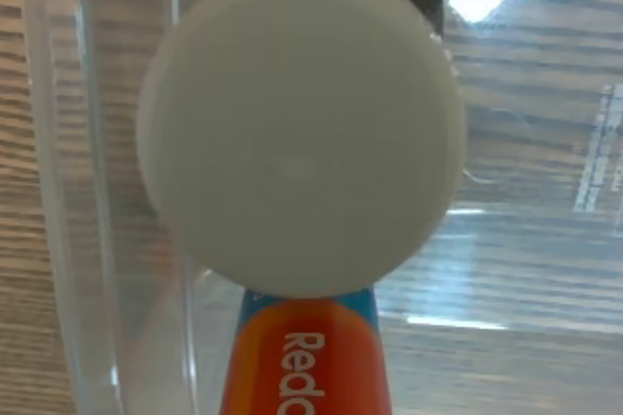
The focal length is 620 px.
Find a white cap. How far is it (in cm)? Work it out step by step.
Pixel: (302, 129)
Endpoints: (141, 171), (457, 92)
Apparent size = √((457 − 141)² + (171 − 92)²) = 326 px
True size ≈ 2.9 cm
Distance from the camera = focal length × true size ÷ apparent size = 620 × 2.9 ÷ 326 = 5.5 cm
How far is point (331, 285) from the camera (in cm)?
6.0
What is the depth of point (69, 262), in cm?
18.9
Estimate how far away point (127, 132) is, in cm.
17.1
